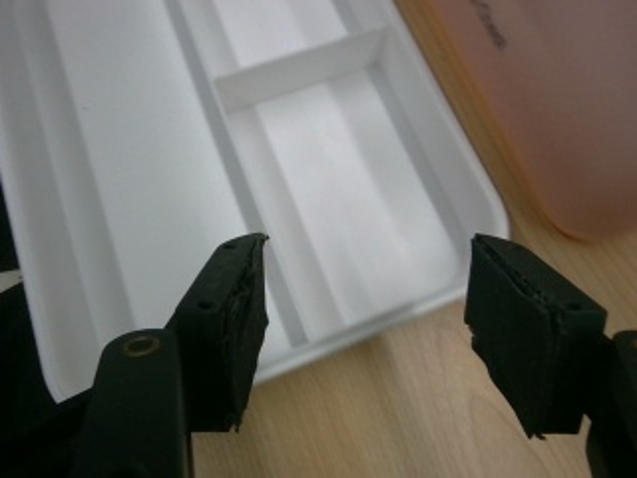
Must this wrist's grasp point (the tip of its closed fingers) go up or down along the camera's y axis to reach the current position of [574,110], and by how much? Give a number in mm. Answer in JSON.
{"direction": "up", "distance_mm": 48}

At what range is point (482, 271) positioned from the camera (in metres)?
0.092

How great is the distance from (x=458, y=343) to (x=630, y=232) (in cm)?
8.9

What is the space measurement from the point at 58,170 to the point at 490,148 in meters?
0.187

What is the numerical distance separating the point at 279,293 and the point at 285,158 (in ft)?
0.191

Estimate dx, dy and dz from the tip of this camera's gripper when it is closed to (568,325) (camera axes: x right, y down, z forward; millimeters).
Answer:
(28, 7, -45)

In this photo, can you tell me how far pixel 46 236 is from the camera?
6.85 inches

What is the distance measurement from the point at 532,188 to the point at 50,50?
0.227 meters

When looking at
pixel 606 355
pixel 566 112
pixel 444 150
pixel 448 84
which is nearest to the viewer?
pixel 606 355

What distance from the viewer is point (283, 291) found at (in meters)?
0.171

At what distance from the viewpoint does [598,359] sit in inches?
2.68

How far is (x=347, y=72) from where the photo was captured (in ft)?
0.648

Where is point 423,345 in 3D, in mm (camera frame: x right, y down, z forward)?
(40, 41, 165)

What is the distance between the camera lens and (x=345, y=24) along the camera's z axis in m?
0.203

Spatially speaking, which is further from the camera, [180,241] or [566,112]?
[180,241]

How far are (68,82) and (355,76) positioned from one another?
131 millimetres

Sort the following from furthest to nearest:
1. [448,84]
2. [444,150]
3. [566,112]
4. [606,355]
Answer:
[448,84] > [444,150] > [566,112] > [606,355]

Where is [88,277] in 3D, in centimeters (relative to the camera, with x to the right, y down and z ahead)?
(-9.1, 1.5, 17.4)

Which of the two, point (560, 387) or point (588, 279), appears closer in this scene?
point (560, 387)

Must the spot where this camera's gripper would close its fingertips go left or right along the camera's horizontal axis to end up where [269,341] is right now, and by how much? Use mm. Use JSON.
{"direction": "left", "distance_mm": 30}

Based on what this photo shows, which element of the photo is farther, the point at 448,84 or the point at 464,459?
the point at 448,84

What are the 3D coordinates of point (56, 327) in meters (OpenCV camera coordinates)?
(-0.098, 0.033, 0.163)

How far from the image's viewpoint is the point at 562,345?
68 millimetres

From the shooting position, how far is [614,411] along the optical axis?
63 millimetres

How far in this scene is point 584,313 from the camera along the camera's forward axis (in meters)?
0.066

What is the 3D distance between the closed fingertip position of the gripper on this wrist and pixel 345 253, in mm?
62

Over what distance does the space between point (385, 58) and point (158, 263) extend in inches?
5.20
